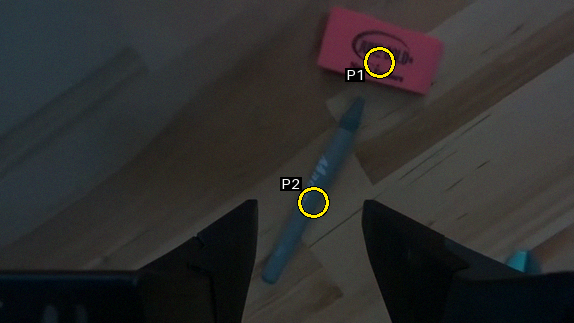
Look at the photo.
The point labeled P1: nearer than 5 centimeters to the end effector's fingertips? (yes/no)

no

